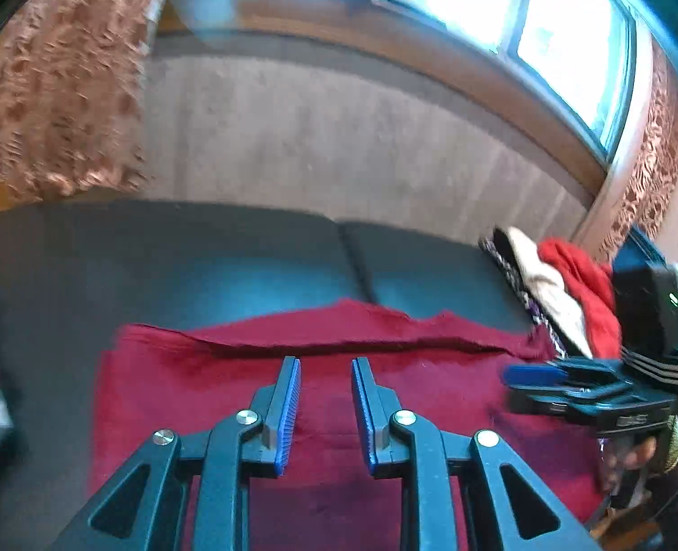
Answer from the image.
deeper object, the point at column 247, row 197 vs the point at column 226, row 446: the point at column 247, row 197
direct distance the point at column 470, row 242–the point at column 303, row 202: 19.4 inches
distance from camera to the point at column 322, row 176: 23.0 inches
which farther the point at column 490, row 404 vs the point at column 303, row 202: the point at column 303, row 202
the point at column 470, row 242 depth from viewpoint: 29.7 inches
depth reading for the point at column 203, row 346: 6.1 inches
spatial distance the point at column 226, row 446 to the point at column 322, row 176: 23.0 inches
